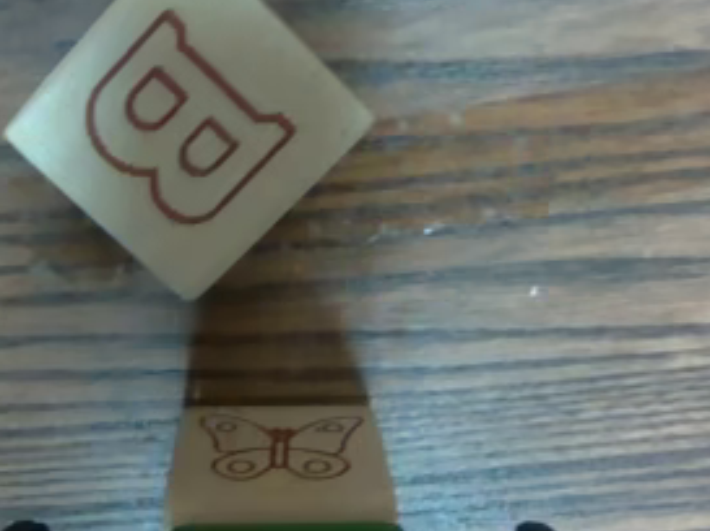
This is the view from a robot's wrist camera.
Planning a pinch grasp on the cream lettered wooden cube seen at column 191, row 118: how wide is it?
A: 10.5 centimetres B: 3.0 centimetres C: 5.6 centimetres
B: 3.0 centimetres
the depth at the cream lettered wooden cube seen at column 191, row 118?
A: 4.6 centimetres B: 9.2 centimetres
B: 9.2 centimetres
